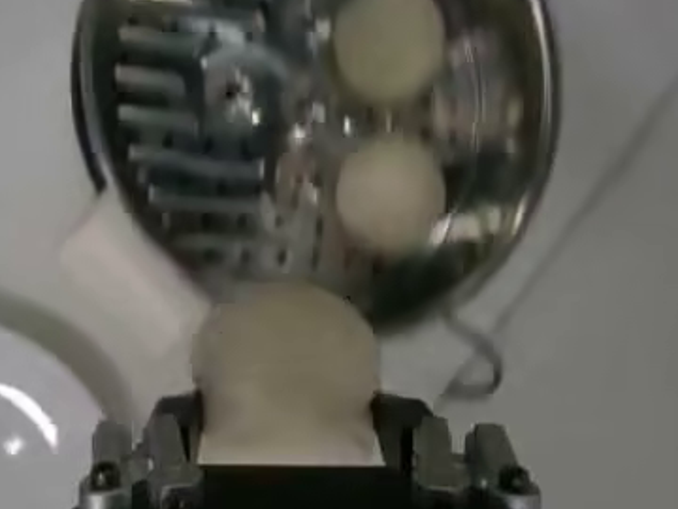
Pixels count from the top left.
| the point at column 322, row 189 range from camera | 16.2 inches |
| distance camera to the point at column 449, row 14 | 17.2 inches |
| the point at column 663, row 308 observed depth | 22.5 inches |
| the point at column 110, row 300 depth estimate | 14.3 inches |
| the point at column 479, row 255 z-depth | 15.2 inches |
